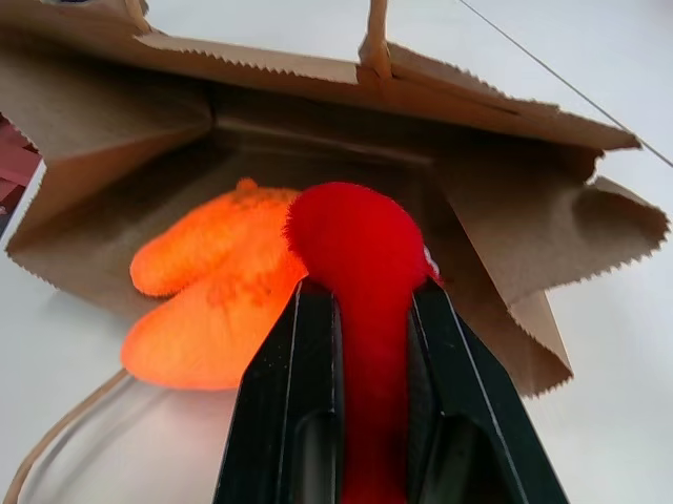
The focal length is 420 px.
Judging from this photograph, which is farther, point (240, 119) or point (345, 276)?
point (240, 119)

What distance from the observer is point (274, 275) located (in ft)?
0.43

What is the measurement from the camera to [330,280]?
0.08m

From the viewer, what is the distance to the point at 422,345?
0.212ft

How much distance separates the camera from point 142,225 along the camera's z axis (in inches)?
7.62

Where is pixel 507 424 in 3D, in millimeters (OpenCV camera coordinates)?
(25, 24, 57)

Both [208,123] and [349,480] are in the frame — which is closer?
[349,480]

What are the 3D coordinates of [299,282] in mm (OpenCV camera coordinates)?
(-6, 6, 80)

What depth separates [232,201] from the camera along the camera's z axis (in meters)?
0.16

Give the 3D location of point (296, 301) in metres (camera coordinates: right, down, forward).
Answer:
(-0.006, 0.009, 0.074)

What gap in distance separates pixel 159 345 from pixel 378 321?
89 mm

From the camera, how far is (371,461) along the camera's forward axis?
0.07 m

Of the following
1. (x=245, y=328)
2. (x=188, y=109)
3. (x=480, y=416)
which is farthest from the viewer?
(x=188, y=109)

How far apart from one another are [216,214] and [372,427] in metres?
0.11

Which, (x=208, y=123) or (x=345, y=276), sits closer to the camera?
(x=345, y=276)

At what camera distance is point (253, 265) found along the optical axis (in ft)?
0.45

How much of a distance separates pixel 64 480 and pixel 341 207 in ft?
0.46

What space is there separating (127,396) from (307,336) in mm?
130

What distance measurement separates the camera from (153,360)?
0.432 feet

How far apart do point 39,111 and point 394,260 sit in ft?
0.44

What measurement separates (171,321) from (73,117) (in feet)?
0.27

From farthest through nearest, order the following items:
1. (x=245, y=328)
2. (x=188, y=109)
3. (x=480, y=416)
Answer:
(x=188, y=109), (x=245, y=328), (x=480, y=416)

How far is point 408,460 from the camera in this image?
2.59 inches
